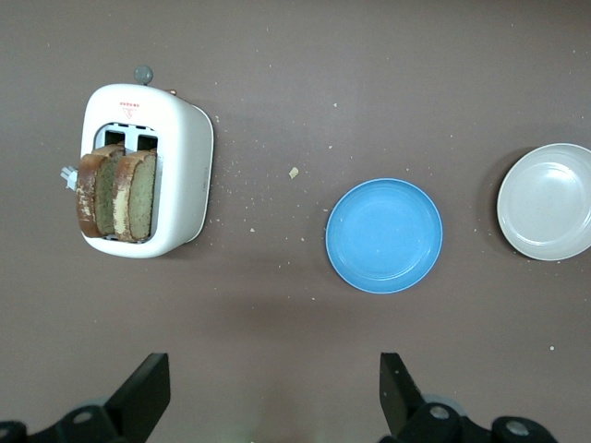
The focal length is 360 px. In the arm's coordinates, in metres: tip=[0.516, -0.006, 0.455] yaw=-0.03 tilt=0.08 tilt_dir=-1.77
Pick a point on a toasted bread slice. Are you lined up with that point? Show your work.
Toasted bread slice: at (97, 168)
Going straight down, the gripper lands at: (296, 215)
Error right in the image ≈ -0.213 m
Error up in the image ≈ 0.089 m
Image right, in the arm's axes = (cos(yaw), sin(yaw)) = (cos(-0.03), sin(-0.03)) = (1.000, -0.030)
Image up, in the arm's axes = (-sin(yaw), cos(yaw)) = (0.030, 1.000)
Move = error right × image right + error up × image up = -0.213 × (1.000, -0.030) + 0.089 × (0.030, 1.000) = (-0.210, 0.095) m
Goal = tip + move = (0.516, -0.006) + (-0.210, 0.095) = (0.306, 0.089) m
Length of the move = √((-0.210)² + 0.095²) = 0.230 m
Lined up (within 0.02 m)? 0.230 ≥ 0.02, so no
